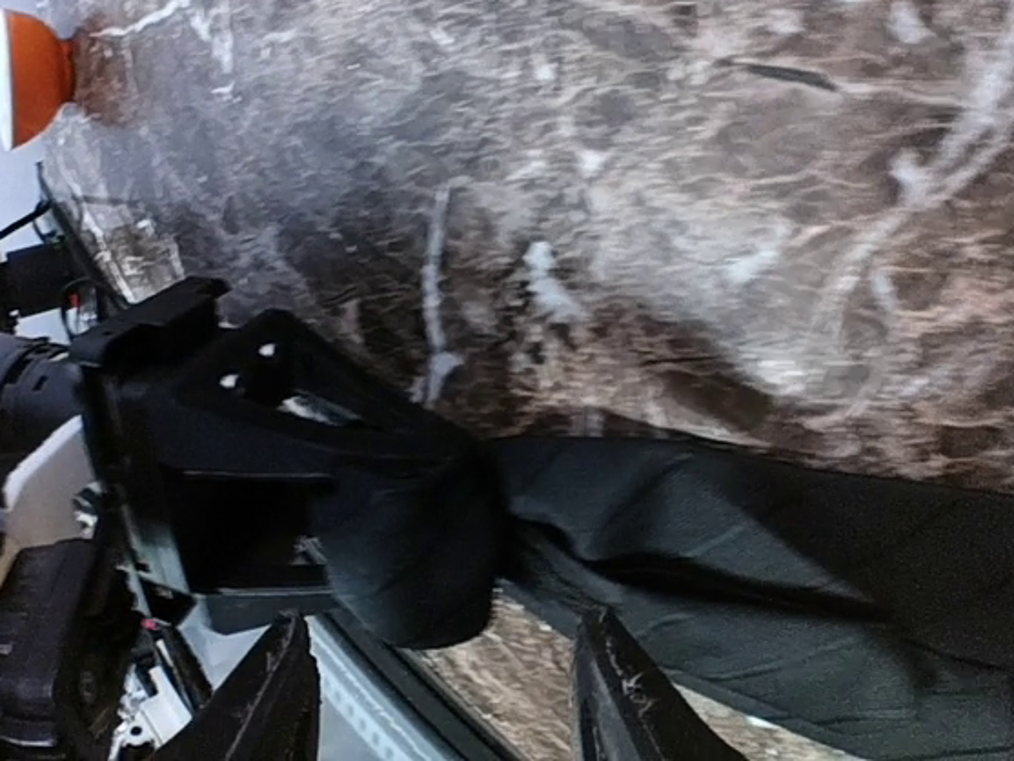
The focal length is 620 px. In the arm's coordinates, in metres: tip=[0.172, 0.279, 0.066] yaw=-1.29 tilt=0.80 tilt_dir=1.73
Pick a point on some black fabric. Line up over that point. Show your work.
Black fabric: pixel (856, 610)
Going straight down, the gripper lands at: (609, 512)
Gap right in the picture ~ 0.056 m
Gap up in the picture ~ 0.000 m
Picture right, in the arm's axes = (cos(yaw), sin(yaw)) = (cos(-1.29), sin(-1.29)) = (0.277, -0.961)
Picture up, in the arm's axes = (-sin(yaw), cos(yaw)) = (0.961, 0.277)
Move = gap right * picture right + gap up * picture up = 0.056 * (0.277, -0.961) + 0.000 * (0.961, 0.277) = (0.016, -0.054) m
Goal = tip + move = (0.172, 0.279) + (0.016, -0.054) = (0.188, 0.225) m
Distance to move = sqrt(0.016**2 + (-0.054)**2) = 0.056 m
Already lined up (within 0.02 m)? 0.056 >= 0.02, so no
